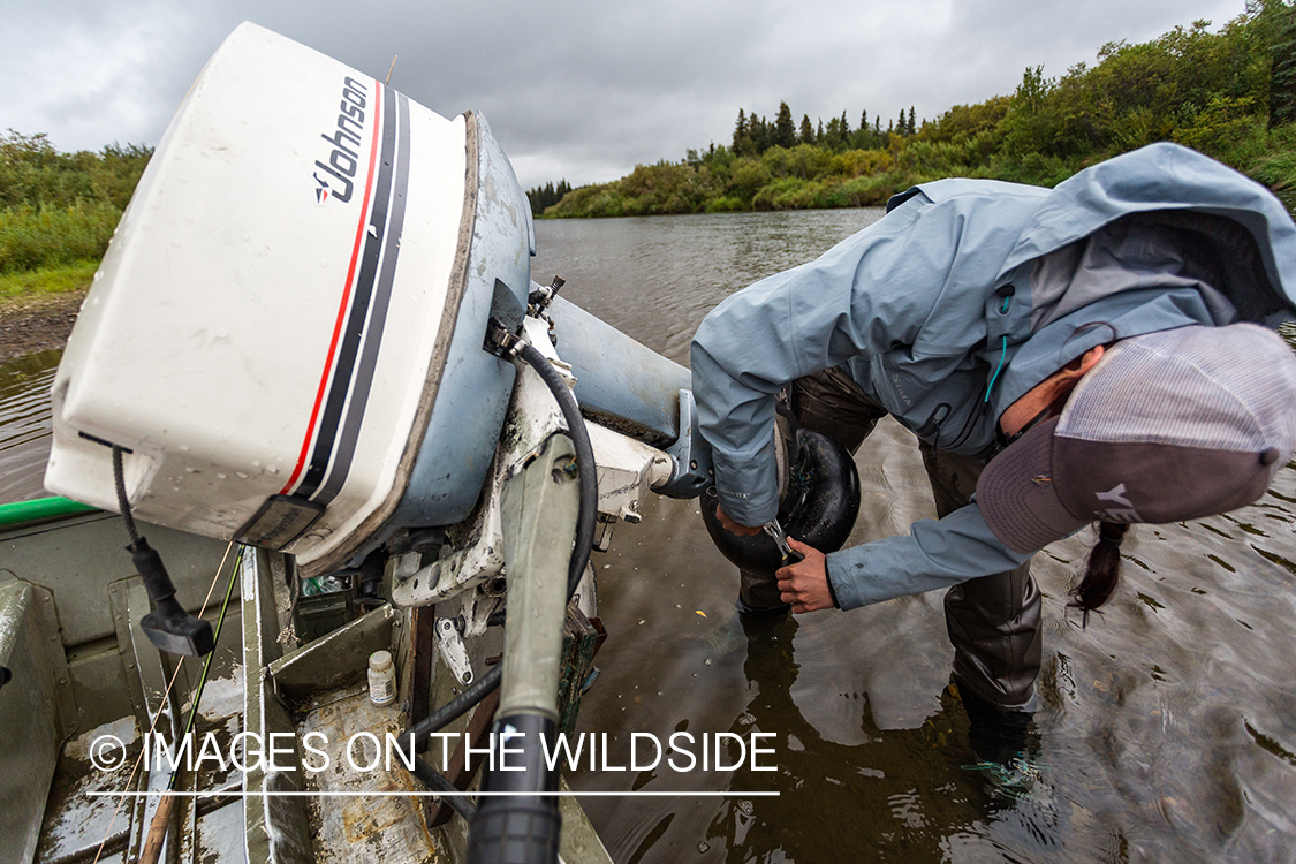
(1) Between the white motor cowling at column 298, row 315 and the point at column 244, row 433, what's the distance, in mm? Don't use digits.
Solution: One hundred millimetres
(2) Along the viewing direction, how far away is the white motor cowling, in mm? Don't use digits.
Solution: Five hundred sixty-one millimetres
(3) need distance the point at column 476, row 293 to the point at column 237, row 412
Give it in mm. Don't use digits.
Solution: Two hundred fourteen millimetres
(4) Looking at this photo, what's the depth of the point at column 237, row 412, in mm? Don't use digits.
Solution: Five hundred forty-two millimetres
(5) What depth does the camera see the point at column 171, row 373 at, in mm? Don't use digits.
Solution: Five hundred fourteen millimetres
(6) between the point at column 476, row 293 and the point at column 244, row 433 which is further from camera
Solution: The point at column 476, row 293
